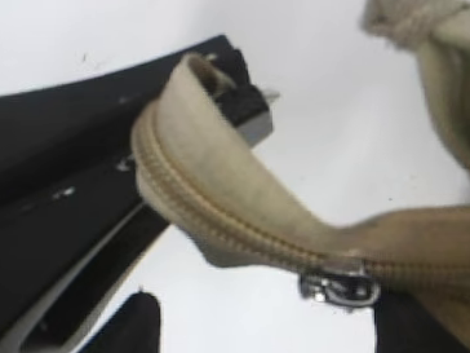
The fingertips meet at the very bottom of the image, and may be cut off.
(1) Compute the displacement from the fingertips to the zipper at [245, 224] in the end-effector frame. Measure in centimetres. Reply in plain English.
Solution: Estimate: 0.3cm to the left, 2.8cm up and 0.6cm back.
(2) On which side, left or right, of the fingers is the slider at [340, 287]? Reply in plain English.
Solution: The slider at [340, 287]? right.
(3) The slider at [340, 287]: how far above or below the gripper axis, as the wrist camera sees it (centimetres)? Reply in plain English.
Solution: Jog 1.7cm up.
